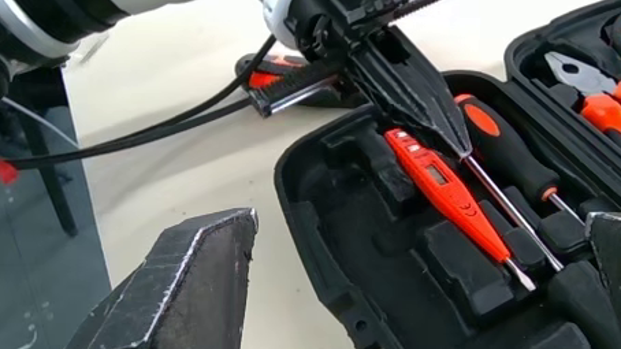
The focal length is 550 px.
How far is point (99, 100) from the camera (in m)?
0.403
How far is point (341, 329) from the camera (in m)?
0.254
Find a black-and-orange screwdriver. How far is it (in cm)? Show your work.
Pixel: (498, 144)
Endpoints: (502, 176), (529, 150)
Apparent size = √((529 − 502)² + (176 − 150)²) = 37 px
True size ≈ 1.9 cm
Depth = focal length × true size / apparent size = 550 × 1.9 / 37 = 28.2 cm
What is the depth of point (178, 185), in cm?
33.2
